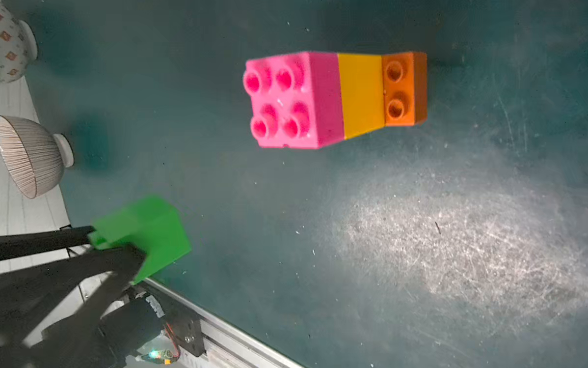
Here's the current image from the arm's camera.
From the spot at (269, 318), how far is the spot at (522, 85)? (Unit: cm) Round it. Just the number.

31

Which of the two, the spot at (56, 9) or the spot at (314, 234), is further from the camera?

spot at (56, 9)

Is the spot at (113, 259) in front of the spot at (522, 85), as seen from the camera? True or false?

False

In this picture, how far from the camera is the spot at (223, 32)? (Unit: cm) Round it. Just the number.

31

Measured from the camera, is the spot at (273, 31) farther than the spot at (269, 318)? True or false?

False

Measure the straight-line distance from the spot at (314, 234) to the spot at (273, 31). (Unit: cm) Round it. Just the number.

16

